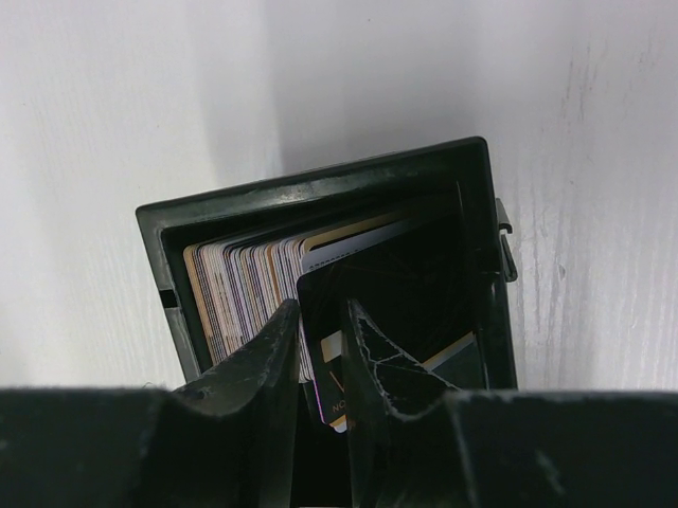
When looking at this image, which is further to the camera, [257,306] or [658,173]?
[658,173]

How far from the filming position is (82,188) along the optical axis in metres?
0.260

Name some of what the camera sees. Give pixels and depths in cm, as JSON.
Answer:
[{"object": "black tray", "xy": [301, 196], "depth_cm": 15.1}, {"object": "dark card", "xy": [386, 280], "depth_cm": 15.3}]

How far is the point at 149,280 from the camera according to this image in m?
0.265

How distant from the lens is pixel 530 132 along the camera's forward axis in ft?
0.638

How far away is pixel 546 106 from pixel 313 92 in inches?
3.96

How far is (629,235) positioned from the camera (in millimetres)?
195

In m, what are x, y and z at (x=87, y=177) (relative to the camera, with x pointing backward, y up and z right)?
(-0.257, 0.044, -0.145)

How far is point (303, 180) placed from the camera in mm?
150

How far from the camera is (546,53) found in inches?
7.30

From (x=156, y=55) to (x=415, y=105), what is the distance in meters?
0.133

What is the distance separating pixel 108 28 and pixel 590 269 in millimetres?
260

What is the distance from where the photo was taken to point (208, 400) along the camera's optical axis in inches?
2.77

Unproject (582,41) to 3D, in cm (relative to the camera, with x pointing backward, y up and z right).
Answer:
(-18.1, 8.3, 9.5)

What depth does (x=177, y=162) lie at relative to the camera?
9.44 inches

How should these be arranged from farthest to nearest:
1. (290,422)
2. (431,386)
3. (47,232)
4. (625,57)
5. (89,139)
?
(47,232)
(89,139)
(625,57)
(290,422)
(431,386)

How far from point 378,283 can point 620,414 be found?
119 mm

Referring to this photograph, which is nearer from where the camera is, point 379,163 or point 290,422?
point 290,422
